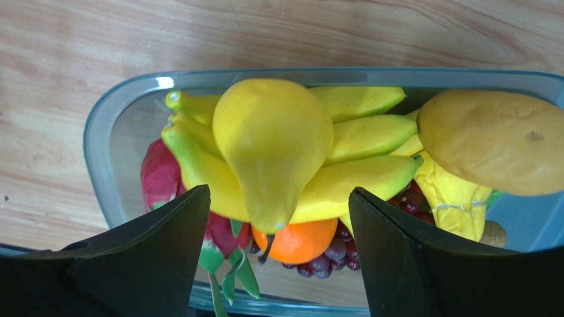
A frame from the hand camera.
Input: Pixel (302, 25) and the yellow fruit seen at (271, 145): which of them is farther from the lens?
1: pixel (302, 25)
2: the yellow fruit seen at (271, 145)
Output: 1
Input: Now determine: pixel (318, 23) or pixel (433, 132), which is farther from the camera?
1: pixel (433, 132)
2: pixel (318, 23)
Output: 2
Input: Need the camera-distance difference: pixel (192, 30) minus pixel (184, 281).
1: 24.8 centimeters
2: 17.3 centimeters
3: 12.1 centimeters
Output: 3
